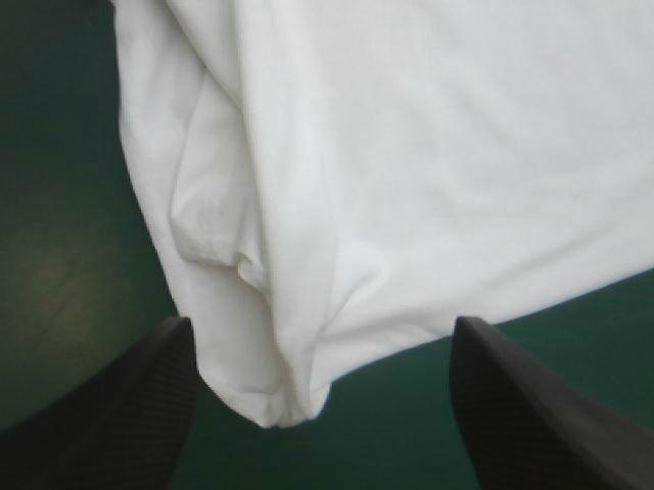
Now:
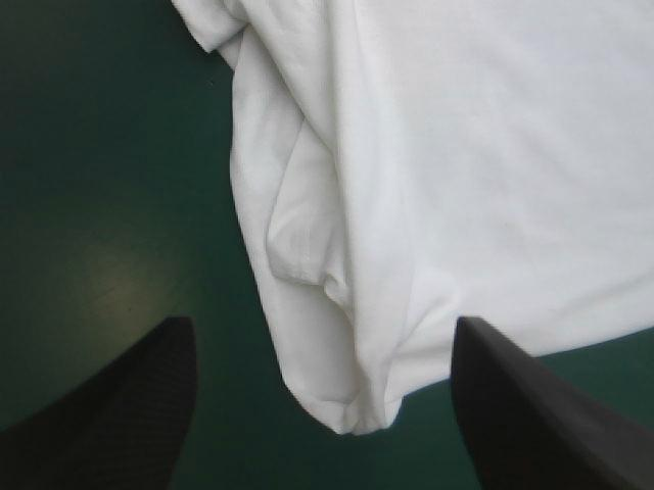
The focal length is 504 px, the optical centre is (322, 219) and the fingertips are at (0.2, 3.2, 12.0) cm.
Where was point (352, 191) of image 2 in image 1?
[263, 157]
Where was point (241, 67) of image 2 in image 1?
[125, 3]
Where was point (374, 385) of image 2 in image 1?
[298, 374]
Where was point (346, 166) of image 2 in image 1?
[256, 128]
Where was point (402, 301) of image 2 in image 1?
[324, 280]
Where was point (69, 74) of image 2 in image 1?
out of view
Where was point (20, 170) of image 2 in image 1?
out of view
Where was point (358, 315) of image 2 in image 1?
[276, 298]
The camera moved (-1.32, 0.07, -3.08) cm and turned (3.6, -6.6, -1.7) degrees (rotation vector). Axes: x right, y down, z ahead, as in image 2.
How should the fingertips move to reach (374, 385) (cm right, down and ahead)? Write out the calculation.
In image 1: (298, 374)
Lens distortion: small
Corrected for the turn = (298, 374) rotated by (-3.6, 6.6, 1.7) degrees = (351, 410)
Shift in y = 410 − 385 = 25 px
Pixels from centre = 410 − 219 = 191 px
Depth = (focal length × move down − pixels from centre × move ahead) ÷ shift = (504 × 0.07 − 191 × (-3.08)) ÷ 25 = (35.28 − (-588.28)) ÷ 25 = 623.56 ÷ 25 = 24.9 cm
Right of the camera = (x − centre x) × depth ÷ focal length = (374 − 322) × 24.9 ÷ 504 = 2.6 cm
Down from the camera = (y − centre y) × depth ÷ focal length = (385 − 219) × 24.9 ÷ 504 = 8.2 cm
From the fingertips = (right, down, depth) − fingertips = (2.6, 8.2, 24.9) − (0.2, 3.2, 12.0) = (2.4, 5.0, 12.9) cm
Between the fingers? no
